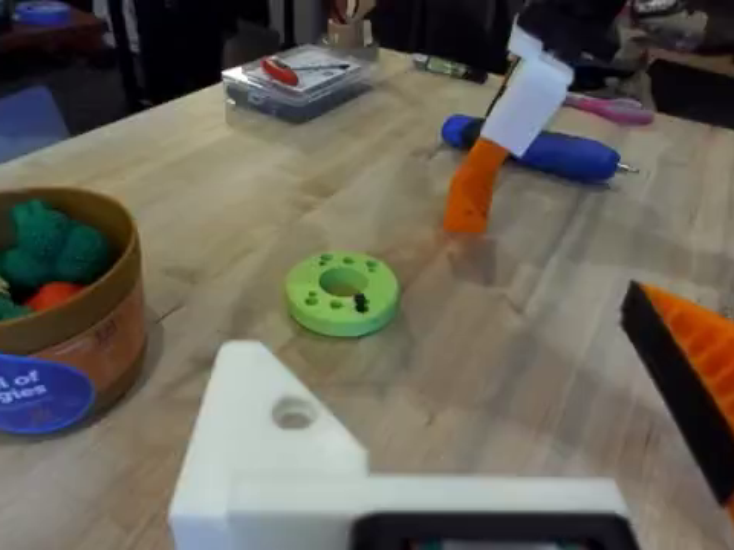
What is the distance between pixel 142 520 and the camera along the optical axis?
11.46 inches

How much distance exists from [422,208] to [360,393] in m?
0.257

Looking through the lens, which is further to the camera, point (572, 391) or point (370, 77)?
point (370, 77)

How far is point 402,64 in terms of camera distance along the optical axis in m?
0.950

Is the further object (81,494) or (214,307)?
(214,307)

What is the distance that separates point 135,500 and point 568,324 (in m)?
0.329

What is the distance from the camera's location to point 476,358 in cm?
40.5

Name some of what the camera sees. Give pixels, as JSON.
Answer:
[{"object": "screwdriver", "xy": [539, 153]}]

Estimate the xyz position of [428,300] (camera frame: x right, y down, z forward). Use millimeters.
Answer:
(51, 21, 454)

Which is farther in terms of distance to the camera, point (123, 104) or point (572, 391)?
point (123, 104)

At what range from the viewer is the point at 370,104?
792mm

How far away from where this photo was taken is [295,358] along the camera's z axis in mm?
392

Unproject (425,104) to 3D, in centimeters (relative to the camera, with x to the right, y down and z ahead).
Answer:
(8.5, -24.6, 80.7)

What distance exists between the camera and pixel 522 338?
1.399 ft

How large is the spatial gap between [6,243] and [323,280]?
0.217 m

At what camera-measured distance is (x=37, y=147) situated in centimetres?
150.4

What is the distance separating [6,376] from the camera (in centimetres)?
28.1

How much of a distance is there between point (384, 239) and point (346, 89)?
35.3cm
